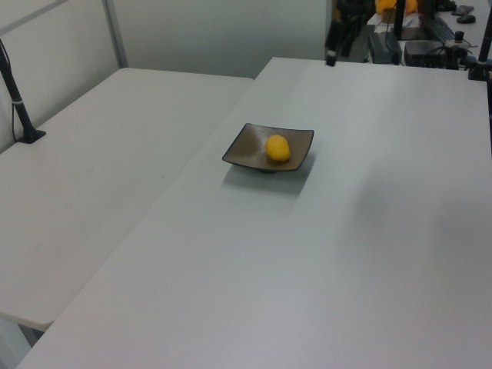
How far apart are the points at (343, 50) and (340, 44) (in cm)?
10.4
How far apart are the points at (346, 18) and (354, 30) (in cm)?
6.7
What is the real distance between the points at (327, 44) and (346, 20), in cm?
6.3
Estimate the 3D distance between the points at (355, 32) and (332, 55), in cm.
9.0
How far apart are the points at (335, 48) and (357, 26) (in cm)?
9.1
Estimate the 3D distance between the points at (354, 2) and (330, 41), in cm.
9.1
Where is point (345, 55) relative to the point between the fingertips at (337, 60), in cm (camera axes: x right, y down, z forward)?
2.4, -1.9, 3.0
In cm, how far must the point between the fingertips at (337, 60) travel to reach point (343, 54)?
4.3
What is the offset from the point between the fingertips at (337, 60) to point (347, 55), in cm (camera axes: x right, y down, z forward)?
2.9, -1.8, 2.7
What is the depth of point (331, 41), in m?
1.025
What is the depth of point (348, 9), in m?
0.989
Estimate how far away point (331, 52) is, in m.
1.031
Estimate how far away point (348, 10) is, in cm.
99.0
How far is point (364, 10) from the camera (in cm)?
99.3
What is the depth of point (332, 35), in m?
0.996
